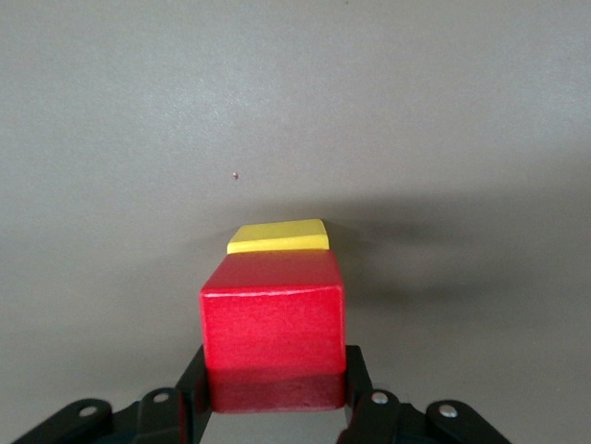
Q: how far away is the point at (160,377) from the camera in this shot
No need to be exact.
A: 234 mm
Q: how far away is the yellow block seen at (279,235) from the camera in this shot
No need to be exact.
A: 184 mm
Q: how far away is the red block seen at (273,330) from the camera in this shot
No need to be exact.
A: 127 mm
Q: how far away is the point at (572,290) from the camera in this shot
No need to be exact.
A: 227 mm
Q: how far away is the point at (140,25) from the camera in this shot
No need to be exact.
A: 198 mm
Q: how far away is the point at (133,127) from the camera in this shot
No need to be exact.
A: 208 mm
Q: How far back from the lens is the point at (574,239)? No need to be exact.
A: 221 mm
